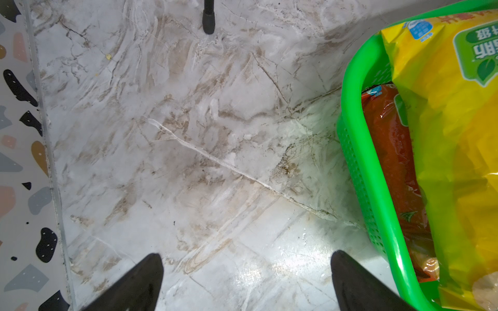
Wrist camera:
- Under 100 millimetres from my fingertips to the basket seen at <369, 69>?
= No.
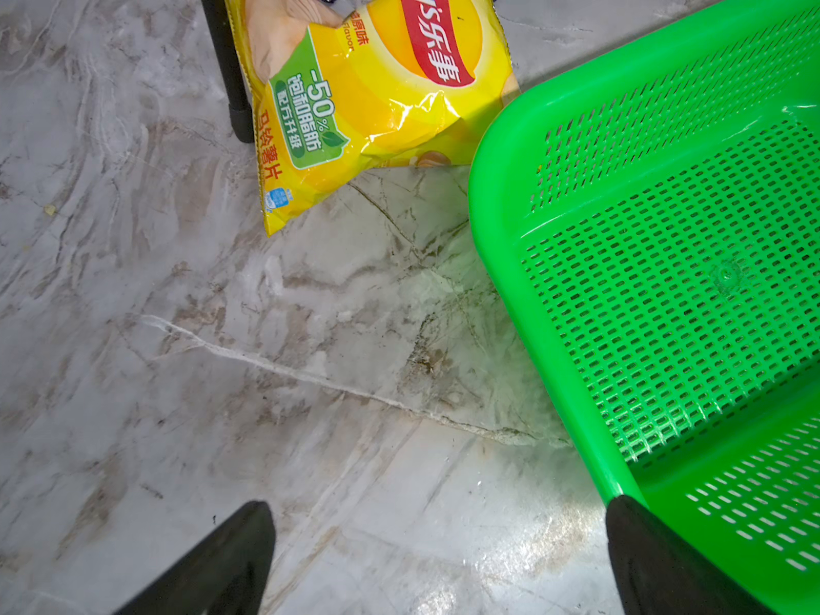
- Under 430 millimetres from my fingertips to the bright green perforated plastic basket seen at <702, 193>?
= Yes.
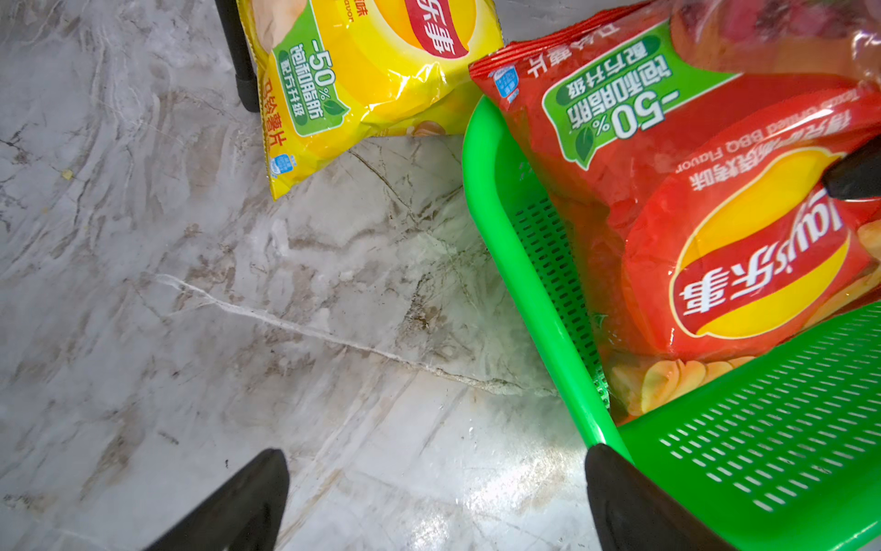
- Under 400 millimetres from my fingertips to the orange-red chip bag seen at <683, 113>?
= Yes.
